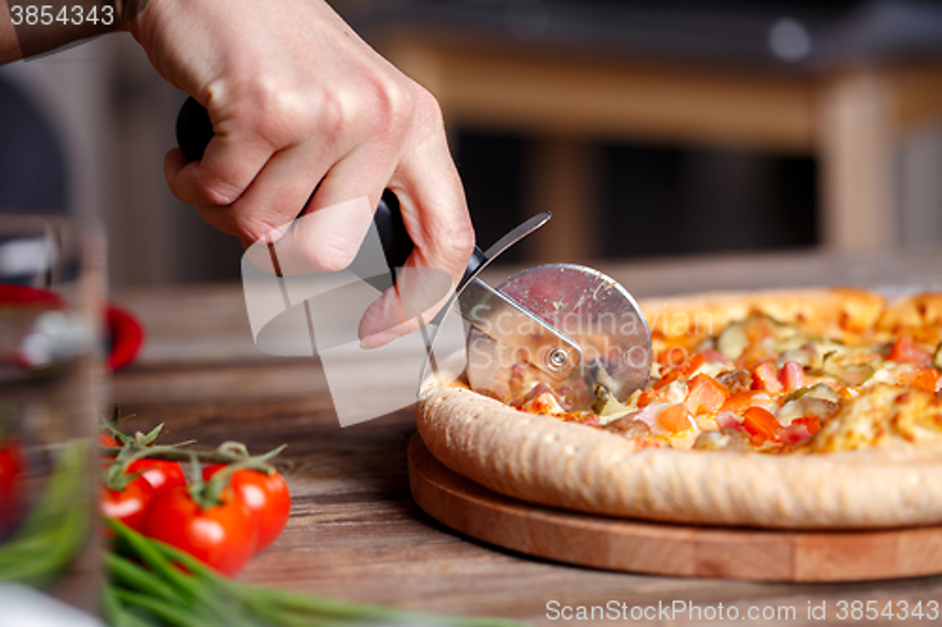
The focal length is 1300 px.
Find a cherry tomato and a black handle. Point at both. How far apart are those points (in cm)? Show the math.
Cherry tomato: at (204, 530), depth ≈ 37.7 cm
Black handle: at (385, 208), depth ≈ 44.3 cm
Gap across the image ≈ 11.0 cm
Depth gap = 44.3 − 37.7 = 6.6 cm
Straight-line distance = √(gap across the image² + depth gap²) = √(11.0² + 6.6²) = 12.8 cm
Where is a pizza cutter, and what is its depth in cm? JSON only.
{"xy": [517, 313], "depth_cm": 47.0}
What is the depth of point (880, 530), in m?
0.371
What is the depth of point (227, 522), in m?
0.381
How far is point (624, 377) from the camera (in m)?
0.479
